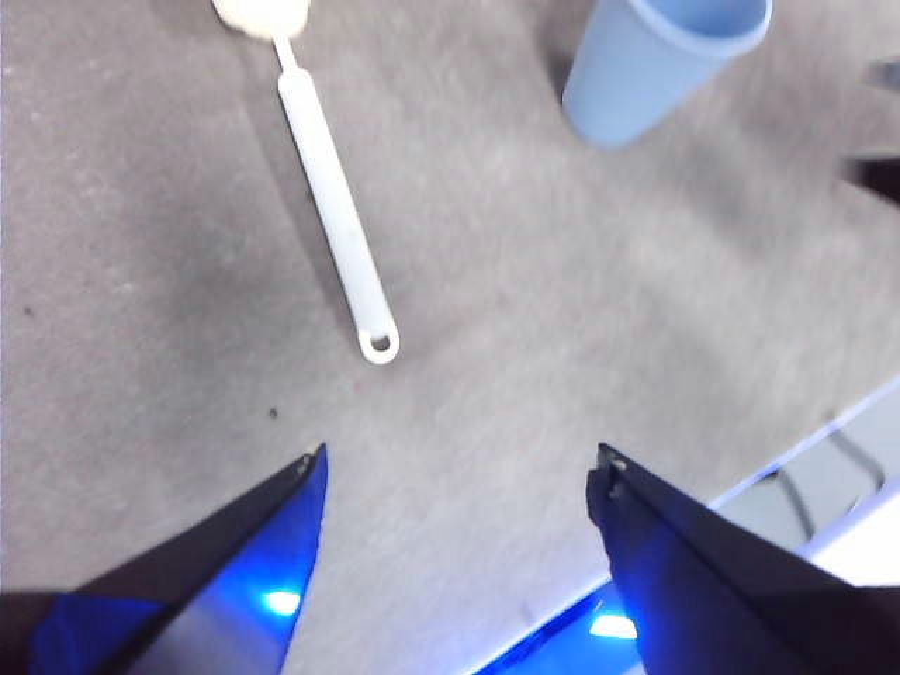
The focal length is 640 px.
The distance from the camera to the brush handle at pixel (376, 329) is 33.6 cm.
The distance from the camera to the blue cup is 32.8 cm.
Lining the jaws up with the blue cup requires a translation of 9.6 cm right and 9.4 cm up.
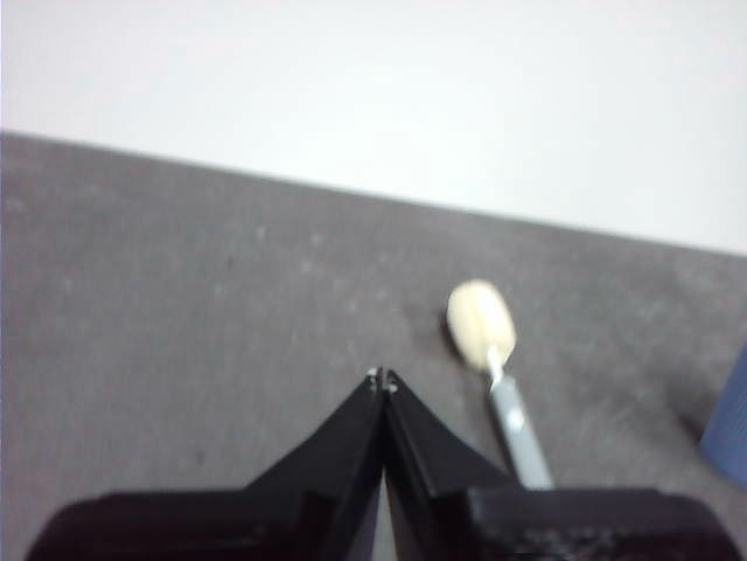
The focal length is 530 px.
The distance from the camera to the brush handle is 35.8 cm.
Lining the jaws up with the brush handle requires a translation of 9.8 cm right and 16.5 cm down.
